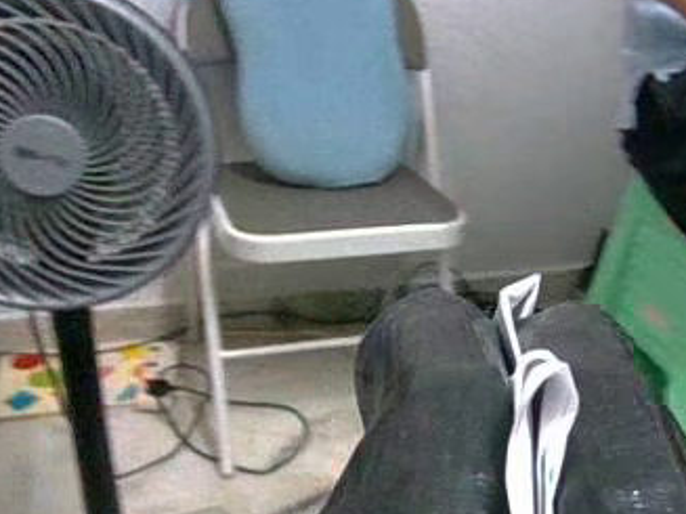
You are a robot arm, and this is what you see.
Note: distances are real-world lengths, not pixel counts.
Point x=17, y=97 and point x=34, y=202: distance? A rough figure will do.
About 8 centimetres.
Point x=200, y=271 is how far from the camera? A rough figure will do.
About 131 centimetres.
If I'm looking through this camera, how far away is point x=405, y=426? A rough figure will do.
About 7 centimetres.
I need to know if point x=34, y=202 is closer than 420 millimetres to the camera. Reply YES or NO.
NO.
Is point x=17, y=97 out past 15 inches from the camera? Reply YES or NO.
YES.
